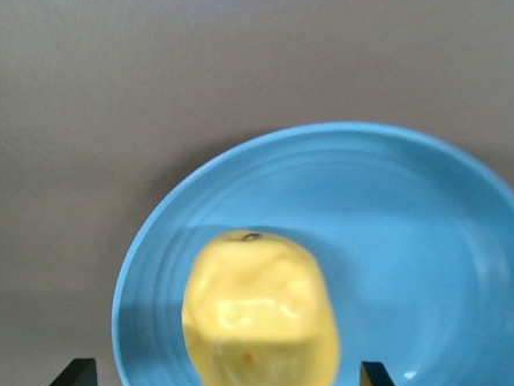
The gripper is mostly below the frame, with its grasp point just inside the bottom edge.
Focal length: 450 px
Question: am I lined up on the yellow potato to within 3 cm
(Y/N)
Answer: Y.

Question: am I lined up on the light-blue plate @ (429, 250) to within 5 cm
(Y/N)
Answer: N.

Question: Ignoring left-right and up-down, how far ahead of the fingers along the gripper's axis is the light-blue plate? Reply in plain English.
Answer: 4.7 cm from the fingertips.

